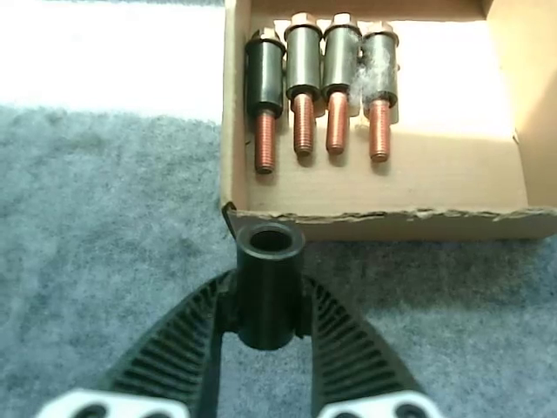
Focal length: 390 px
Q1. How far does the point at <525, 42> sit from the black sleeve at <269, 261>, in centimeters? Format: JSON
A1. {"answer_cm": 18.4}

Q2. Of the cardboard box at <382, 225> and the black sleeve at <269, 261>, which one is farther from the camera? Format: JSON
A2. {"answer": "cardboard box"}

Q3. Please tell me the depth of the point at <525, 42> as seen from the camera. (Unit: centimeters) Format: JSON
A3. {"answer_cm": 19.6}

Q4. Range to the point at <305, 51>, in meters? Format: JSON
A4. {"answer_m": 0.194}

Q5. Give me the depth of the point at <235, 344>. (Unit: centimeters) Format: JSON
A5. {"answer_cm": 16.6}

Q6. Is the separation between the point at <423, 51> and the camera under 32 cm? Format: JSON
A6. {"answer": true}

